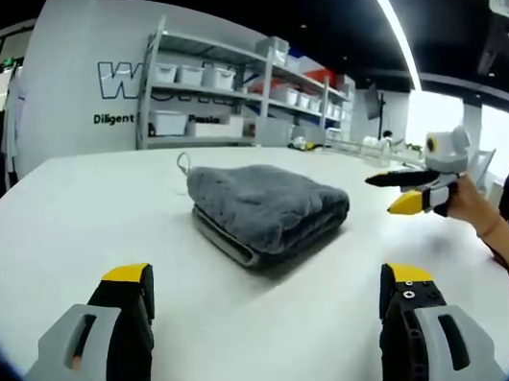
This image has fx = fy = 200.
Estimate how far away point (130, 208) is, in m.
0.27
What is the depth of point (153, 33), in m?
1.80
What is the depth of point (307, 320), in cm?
12.6
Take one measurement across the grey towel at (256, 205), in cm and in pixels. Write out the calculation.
Actual size ≈ 19.0 cm
Edges: (187, 184), (329, 229)
Size in pixels = √((329 − 187)² + (229 − 184)²) = 149 px
